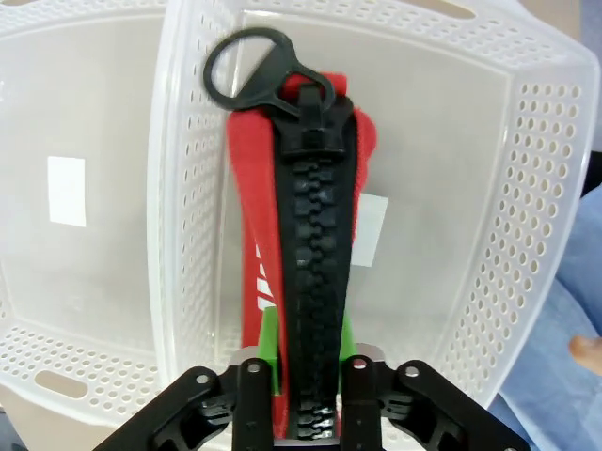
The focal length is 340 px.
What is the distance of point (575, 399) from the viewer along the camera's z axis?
0.212m

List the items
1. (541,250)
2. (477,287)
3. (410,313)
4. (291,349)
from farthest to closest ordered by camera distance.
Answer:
(410,313) → (477,287) → (541,250) → (291,349)

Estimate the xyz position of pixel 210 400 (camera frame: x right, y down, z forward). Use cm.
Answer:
(-2.7, 5.0, 9.1)

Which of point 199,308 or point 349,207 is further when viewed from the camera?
point 199,308

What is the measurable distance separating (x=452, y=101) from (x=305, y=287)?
0.162 metres

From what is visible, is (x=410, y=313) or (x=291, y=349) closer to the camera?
(x=291, y=349)

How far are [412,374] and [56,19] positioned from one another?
0.285 m

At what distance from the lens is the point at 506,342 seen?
185mm

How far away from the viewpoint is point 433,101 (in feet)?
0.646

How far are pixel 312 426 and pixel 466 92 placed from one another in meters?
0.211

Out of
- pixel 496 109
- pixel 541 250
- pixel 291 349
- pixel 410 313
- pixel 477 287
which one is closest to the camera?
pixel 291 349

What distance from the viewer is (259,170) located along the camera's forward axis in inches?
4.83

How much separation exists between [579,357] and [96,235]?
0.414 metres

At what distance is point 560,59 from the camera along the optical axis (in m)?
0.136

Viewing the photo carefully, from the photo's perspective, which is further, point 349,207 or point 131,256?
point 131,256

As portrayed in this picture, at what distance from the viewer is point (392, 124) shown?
202mm

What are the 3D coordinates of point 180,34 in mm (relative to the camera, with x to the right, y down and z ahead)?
(-49, -79, 115)

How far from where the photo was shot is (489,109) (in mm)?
197

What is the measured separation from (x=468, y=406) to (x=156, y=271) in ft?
0.446

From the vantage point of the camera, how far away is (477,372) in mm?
206

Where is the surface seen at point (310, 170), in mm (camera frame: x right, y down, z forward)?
(3, -21, 118)

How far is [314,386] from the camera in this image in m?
0.113

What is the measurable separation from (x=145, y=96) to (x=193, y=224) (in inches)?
3.67
